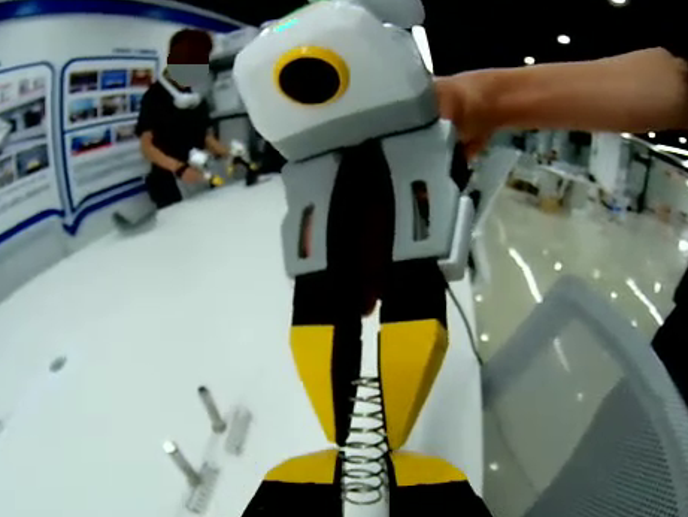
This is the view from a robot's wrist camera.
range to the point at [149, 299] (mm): 508
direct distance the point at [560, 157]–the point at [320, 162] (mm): 6431
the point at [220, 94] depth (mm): 2395
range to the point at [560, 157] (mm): 4755
